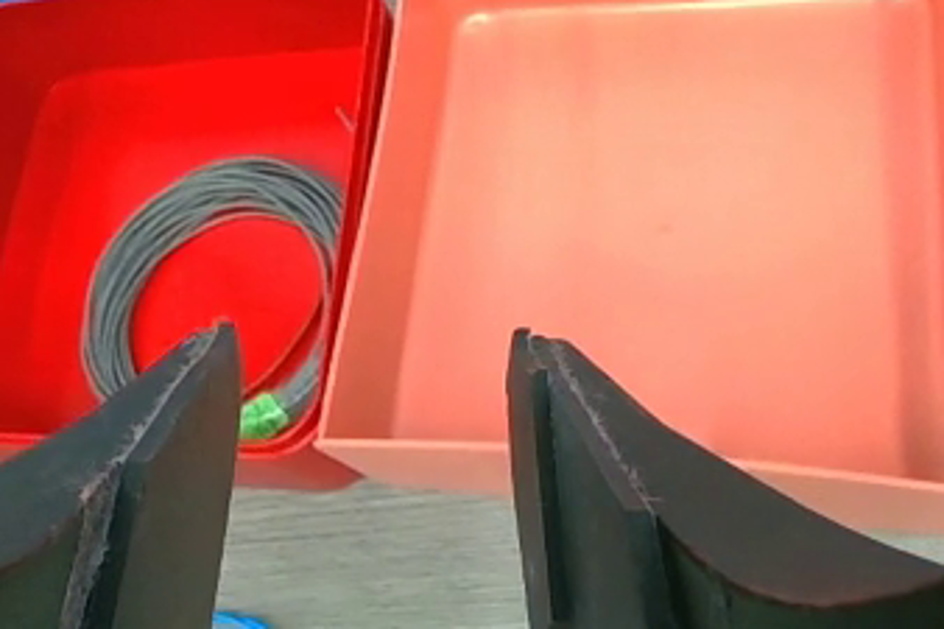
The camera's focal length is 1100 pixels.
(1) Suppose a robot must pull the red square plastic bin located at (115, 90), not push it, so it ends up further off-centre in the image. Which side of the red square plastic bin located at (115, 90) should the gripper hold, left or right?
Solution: left
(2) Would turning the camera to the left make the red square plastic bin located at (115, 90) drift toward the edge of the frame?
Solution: no
